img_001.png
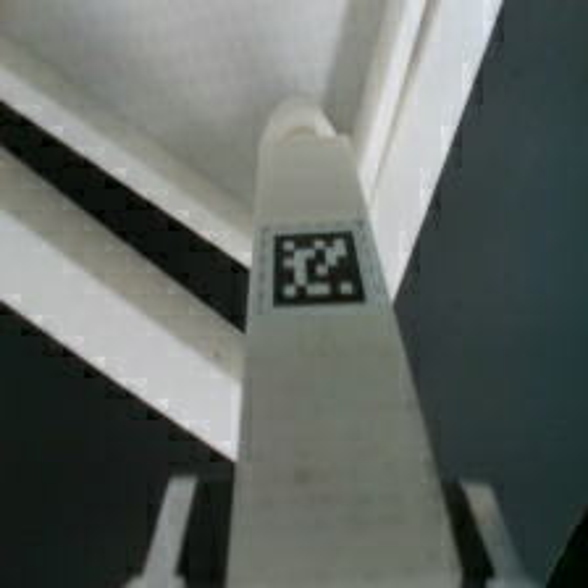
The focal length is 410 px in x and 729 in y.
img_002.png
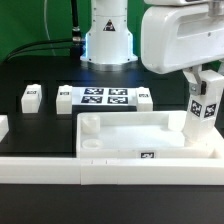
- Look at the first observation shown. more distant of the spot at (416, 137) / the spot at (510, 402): the spot at (510, 402)
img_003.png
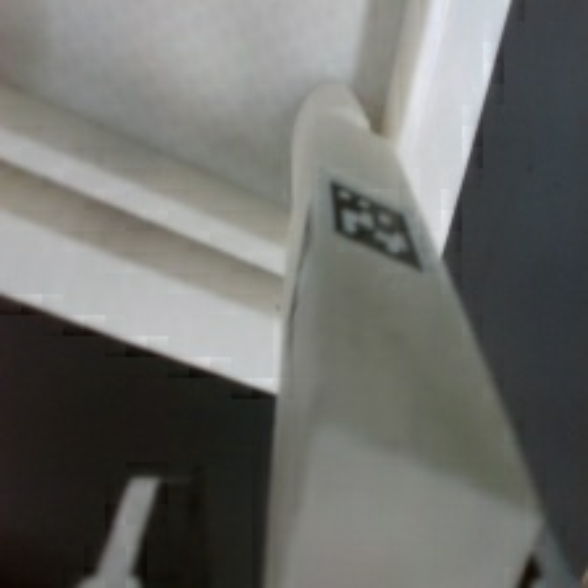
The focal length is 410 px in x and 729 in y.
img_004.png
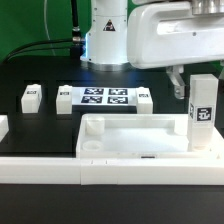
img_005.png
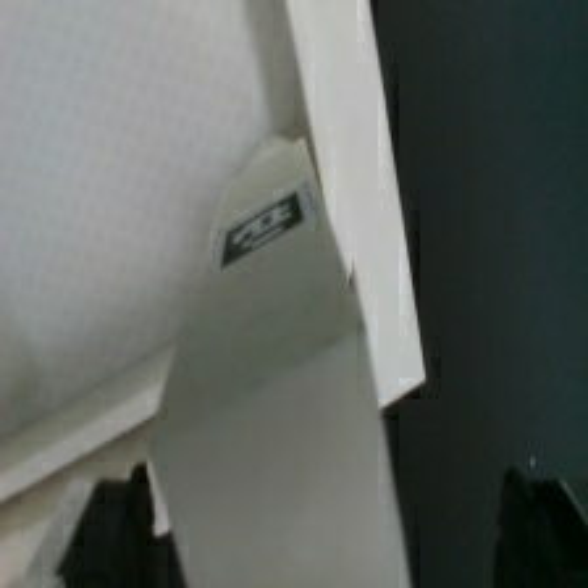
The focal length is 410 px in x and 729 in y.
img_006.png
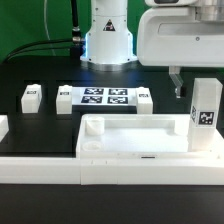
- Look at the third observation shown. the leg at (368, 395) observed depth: 2.3 inches
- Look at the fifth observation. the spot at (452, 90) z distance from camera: 7.1 inches
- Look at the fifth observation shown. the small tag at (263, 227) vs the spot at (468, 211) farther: the spot at (468, 211)
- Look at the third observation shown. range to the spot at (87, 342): 7.8 inches
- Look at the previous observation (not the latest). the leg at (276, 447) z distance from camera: 2.4 inches
